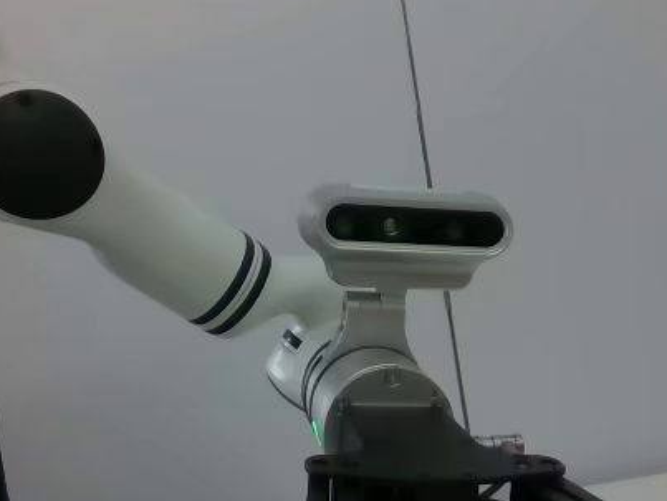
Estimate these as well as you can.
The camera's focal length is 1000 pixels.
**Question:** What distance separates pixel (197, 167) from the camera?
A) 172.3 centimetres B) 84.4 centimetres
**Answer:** B

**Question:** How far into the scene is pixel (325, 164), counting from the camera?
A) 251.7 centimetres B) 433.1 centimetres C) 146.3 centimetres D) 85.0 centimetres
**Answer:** D

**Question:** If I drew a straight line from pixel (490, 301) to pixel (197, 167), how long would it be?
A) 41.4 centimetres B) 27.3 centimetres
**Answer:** B

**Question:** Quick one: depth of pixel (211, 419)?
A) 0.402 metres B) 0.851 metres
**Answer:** B

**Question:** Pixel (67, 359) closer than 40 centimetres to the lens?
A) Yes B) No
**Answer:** B

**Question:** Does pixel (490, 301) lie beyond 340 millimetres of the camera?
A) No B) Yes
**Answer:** B

